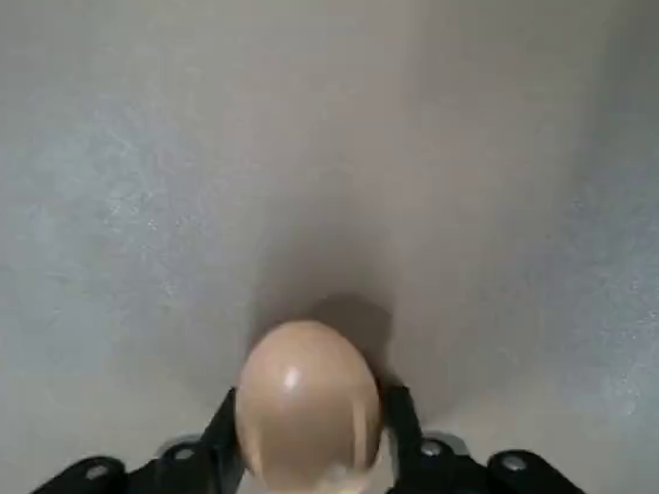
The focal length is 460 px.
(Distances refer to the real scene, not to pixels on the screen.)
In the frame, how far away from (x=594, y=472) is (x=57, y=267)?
0.20 meters

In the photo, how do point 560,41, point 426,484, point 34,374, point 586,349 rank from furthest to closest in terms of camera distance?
point 34,374
point 586,349
point 560,41
point 426,484

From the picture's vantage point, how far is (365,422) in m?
0.13

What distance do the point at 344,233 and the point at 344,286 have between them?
0.02 m

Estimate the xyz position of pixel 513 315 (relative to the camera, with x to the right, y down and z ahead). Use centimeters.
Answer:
(6.0, 2.2, 14.5)

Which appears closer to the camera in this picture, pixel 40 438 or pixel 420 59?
pixel 420 59

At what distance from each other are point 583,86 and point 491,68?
0.03m

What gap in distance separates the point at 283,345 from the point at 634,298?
111mm

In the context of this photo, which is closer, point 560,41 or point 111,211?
point 560,41

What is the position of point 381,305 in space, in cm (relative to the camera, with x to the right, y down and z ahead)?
(1.7, 1.9, 14.9)

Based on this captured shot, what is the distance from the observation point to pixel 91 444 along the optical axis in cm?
17.4

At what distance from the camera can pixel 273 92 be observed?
135mm

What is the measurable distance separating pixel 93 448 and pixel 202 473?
99mm

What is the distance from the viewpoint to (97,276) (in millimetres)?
156

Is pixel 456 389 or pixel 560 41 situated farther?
pixel 456 389

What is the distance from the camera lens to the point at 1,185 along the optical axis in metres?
0.15

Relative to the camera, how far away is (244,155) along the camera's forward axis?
0.14 metres

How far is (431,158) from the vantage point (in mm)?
135

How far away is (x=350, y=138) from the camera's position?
0.14 meters

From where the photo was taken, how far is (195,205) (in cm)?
14.6

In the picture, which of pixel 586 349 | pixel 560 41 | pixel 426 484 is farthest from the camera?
pixel 586 349

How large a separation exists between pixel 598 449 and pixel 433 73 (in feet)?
0.46

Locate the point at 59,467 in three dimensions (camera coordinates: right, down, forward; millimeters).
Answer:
(-104, 85, 178)
